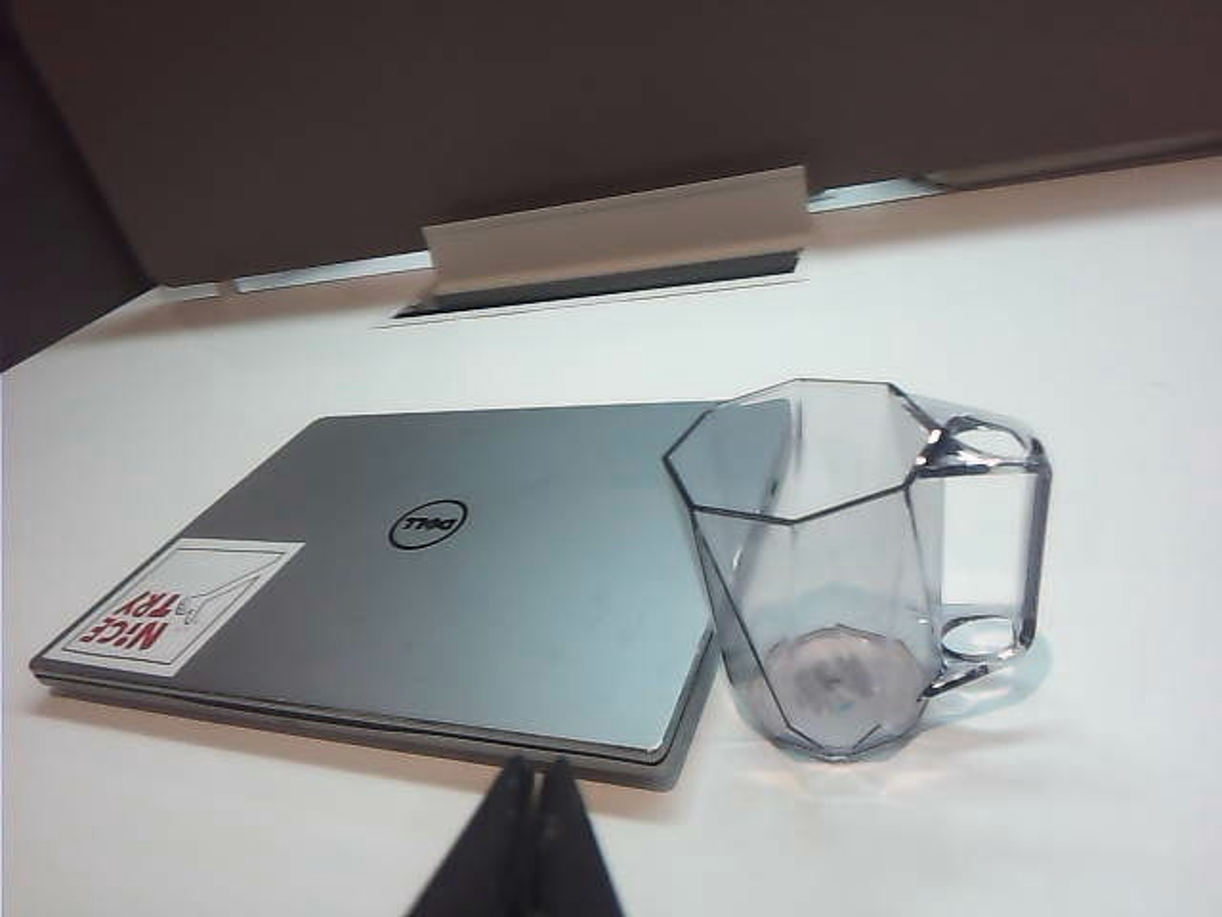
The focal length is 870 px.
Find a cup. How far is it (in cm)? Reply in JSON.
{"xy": [839, 575], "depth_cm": 23.9}
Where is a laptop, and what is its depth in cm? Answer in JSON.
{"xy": [411, 575], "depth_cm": 39.5}
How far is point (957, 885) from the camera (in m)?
0.238
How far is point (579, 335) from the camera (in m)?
0.659
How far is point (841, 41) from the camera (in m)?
0.670
